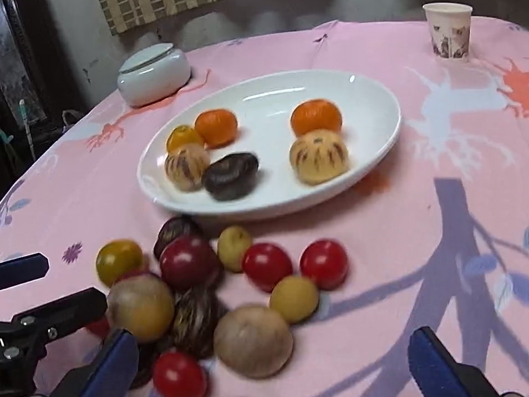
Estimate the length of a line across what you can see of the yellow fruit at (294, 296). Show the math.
True span ≈ 2.6 cm
Opposite edges: (278, 283), (312, 312)
Span in the image = sqrt((312 - 278)^2 + (312 - 283)^2) = 45 px
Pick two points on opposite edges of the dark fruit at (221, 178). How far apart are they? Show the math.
True span ≈ 4.6 cm
Opposite edges: (202, 182), (256, 172)
Span in the image = sqrt((256 - 202)^2 + (182 - 172)^2) = 55 px
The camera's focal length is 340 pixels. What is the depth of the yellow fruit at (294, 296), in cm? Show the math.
Depth = focal length * true span / span in the image = 340 * 2.6 / 45 = 19.6 cm
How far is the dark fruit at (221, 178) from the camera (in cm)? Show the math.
Depth = focal length * true span / span in the image = 340 * 4.6 / 55 = 28.4 cm
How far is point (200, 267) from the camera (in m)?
0.214
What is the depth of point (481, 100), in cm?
30.3
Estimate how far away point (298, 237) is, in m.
0.243
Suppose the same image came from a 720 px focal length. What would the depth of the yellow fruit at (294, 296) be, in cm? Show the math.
Depth = focal length * true span / span in the image = 720 * 2.6 / 45 = 41.6 cm
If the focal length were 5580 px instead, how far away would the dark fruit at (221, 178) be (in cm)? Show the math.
Depth = focal length * true span / span in the image = 5580 * 4.6 / 55 = 466.7 cm
